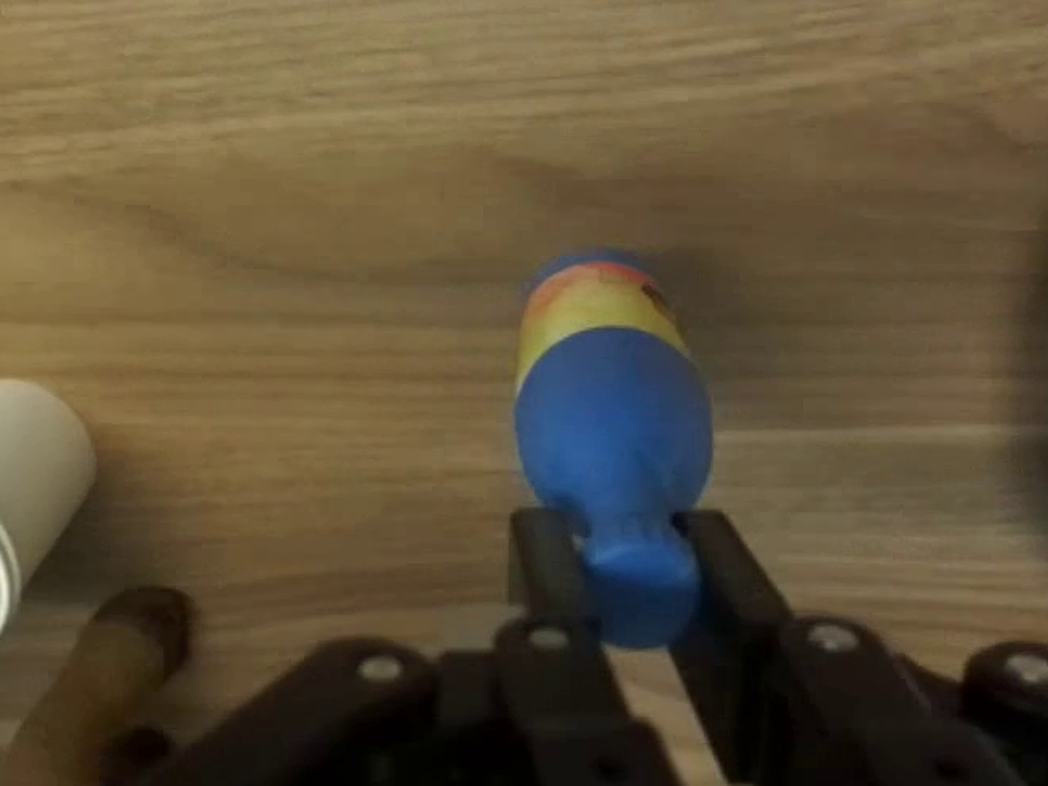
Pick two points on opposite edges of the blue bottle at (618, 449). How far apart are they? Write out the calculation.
Real size ≈ 3.0 cm
Edges: (519, 449), (711, 449)
Apparent size = 711 − 519 = 192 px
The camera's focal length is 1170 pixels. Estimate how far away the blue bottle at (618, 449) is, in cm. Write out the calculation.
Distance = focal length × real size ÷ apparent size = 1170 × 3.0 ÷ 192 = 18.3 cm
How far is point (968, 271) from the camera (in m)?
0.264
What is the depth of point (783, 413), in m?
0.290
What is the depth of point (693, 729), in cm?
33.9
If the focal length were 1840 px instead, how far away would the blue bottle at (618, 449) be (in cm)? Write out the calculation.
Distance = focal length × real size ÷ apparent size = 1840 × 3.0 ÷ 192 = 28.8 cm
